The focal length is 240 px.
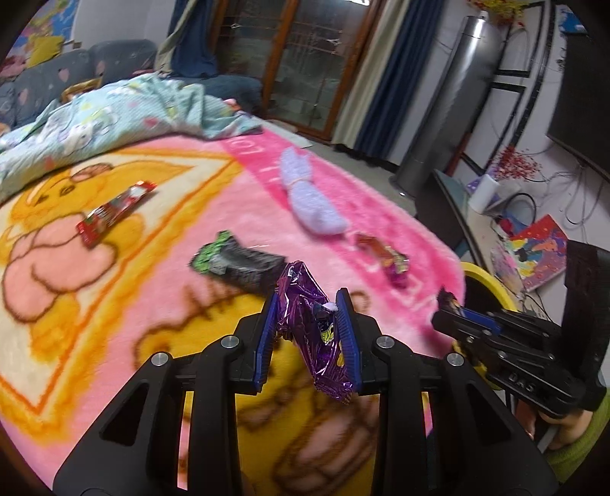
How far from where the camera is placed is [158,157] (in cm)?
30.4

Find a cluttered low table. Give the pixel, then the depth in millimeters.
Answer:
[475,224], 835 millimeters

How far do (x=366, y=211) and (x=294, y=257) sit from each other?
16.1cm

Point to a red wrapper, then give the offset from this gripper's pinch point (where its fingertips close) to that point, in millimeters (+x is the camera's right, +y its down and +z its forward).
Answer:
(114,214), offset (-199, -65, 55)

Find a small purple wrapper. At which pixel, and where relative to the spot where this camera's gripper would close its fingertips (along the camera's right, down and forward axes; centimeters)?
[385, 258], offset (9.1, -1.8, 12.2)

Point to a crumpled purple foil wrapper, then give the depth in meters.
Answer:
[313,336], 0.105 meters

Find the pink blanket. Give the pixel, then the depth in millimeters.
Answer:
(381,214), 348 millimeters

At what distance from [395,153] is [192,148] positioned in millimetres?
2155

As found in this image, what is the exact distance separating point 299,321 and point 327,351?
0.020 metres

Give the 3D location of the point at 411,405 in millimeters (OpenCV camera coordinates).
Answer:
(29, 44, 48)

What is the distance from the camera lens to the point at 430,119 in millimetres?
1502

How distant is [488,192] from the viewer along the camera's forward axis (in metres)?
0.886

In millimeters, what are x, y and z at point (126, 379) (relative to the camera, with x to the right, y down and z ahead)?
(-121, 93, 104)

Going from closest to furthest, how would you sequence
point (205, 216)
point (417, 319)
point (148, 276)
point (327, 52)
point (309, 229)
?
point (148, 276), point (417, 319), point (205, 216), point (309, 229), point (327, 52)

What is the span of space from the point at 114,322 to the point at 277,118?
8.721 ft

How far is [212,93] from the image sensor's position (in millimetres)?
1326

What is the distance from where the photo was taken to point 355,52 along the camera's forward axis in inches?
65.99

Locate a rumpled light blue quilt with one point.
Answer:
[114, 115]

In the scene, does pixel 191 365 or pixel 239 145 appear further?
pixel 239 145

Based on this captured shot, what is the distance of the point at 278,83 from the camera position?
211.2cm

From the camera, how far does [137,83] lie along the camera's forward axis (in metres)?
0.337

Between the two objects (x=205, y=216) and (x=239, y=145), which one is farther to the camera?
(x=239, y=145)

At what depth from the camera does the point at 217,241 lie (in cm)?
20.1
